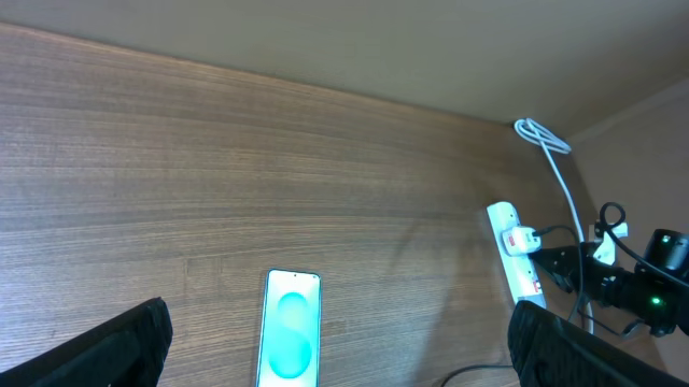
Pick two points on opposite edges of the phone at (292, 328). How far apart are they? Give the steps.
True span ~ 6.9 cm
Edges: (262, 327), (319, 330)
Span in the image = sqrt((319 - 262)**2 + (330 - 327)**2) = 57 px
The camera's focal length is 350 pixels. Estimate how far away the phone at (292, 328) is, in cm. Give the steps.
Distance from the camera = focal length * true span / span in the image = 350 * 6.9 / 57 = 42.4 cm
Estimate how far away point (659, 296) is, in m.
0.443
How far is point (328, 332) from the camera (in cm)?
43.2
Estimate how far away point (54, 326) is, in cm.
31.6
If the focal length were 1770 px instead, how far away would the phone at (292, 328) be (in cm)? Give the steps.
Distance from the camera = focal length * true span / span in the image = 1770 * 6.9 / 57 = 214.3 cm
